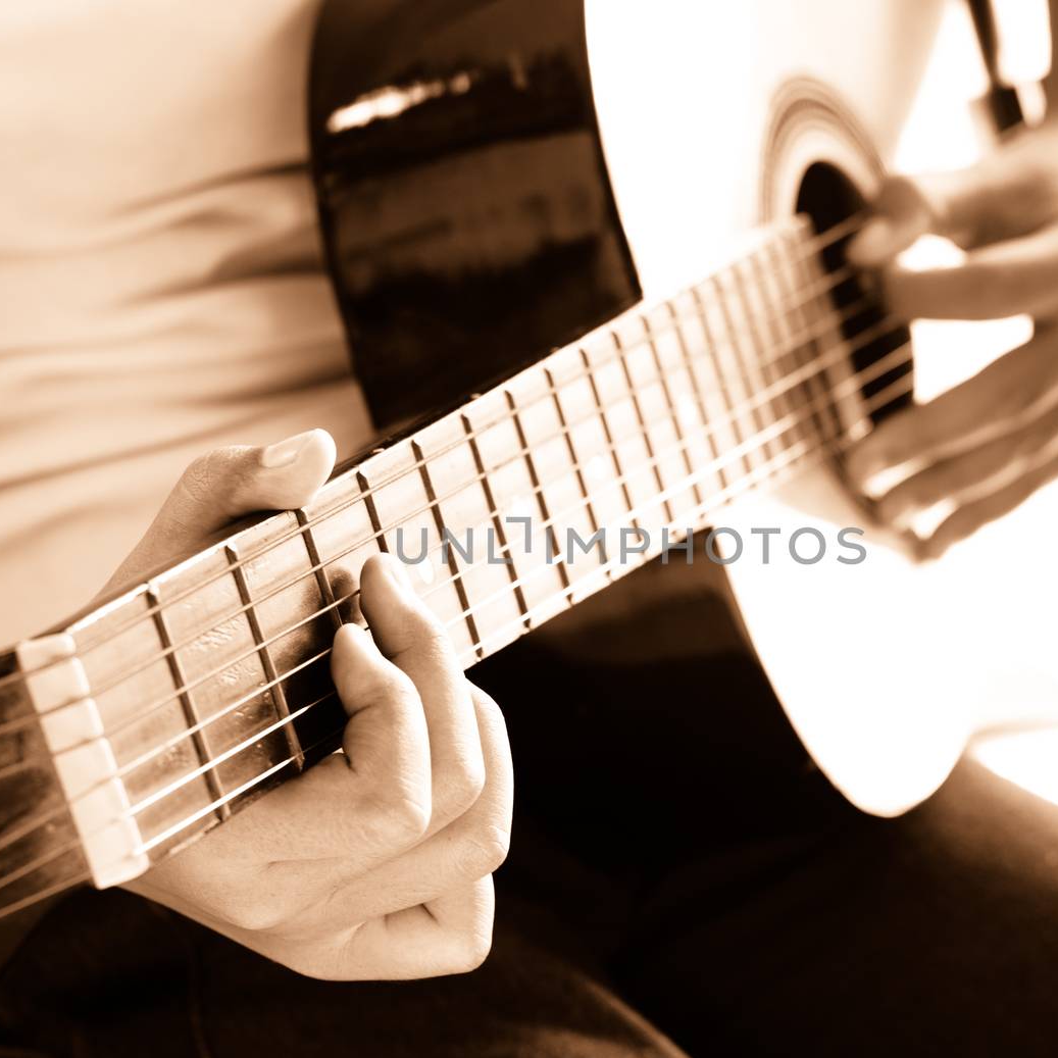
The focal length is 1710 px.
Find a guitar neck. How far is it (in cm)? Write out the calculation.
Pixel: (463, 541)
Endpoints: (58, 769), (842, 312)
Span in pixels = sqrt((842 - 58)^2 + (769 - 312)^2) = 907 px
True span: about 22.0 cm
Depth = focal length * true span / span in pixels = 1710 * 22.0 / 907 = 41.5 cm
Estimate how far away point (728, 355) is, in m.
0.512
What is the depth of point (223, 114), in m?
0.516
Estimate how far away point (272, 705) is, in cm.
37.2
